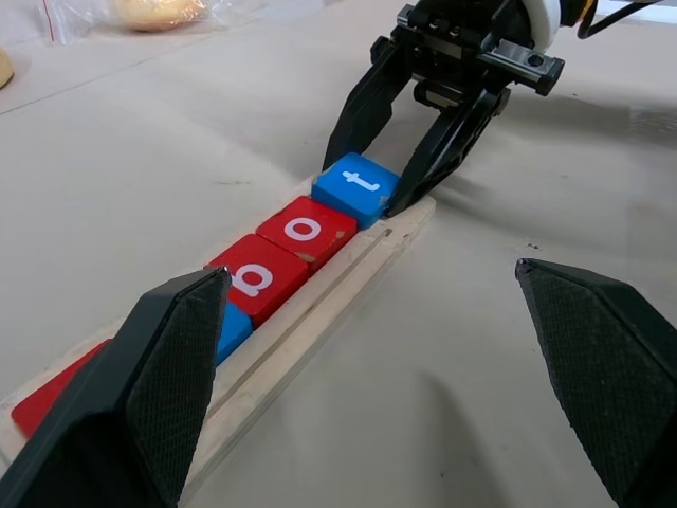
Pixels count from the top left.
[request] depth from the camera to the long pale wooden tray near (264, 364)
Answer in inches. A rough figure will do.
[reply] 5 in
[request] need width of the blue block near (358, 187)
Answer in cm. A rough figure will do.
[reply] 3 cm
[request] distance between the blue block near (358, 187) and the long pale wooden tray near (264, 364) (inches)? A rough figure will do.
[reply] 4 in
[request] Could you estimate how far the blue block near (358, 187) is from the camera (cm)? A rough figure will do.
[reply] 19 cm
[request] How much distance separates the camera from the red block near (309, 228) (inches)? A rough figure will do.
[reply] 7 in
